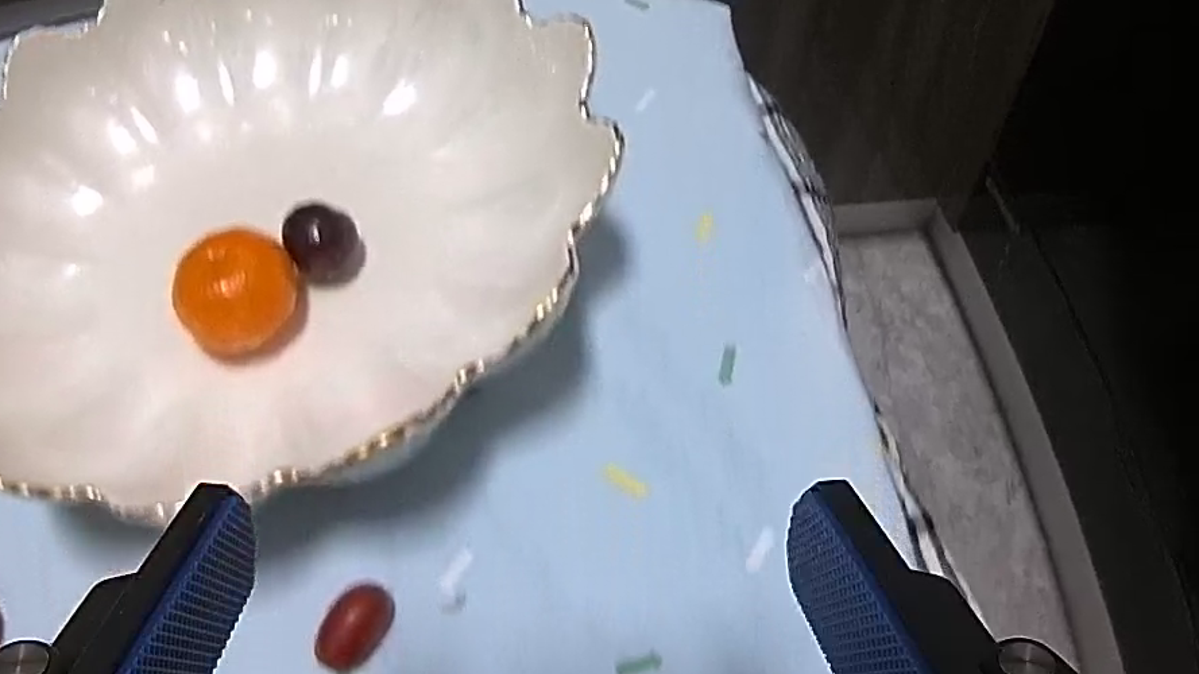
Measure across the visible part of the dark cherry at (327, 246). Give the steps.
Actual span ≈ 3.3 cm
Edges: (299, 206), (349, 278)
Span in pixels = √((349 − 299)² + (278 − 206)²) = 88 px
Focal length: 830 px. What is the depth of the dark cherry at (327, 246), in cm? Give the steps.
Depth = focal length × actual span ÷ span in pixels = 830 × 3.3 ÷ 88 = 31.1 cm
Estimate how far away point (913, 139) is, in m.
0.792
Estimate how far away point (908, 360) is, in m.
0.853
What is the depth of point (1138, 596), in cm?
52.3
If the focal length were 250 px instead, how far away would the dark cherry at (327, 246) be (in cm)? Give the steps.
Depth = focal length × actual span ÷ span in pixels = 250 × 3.3 ÷ 88 = 9.4 cm
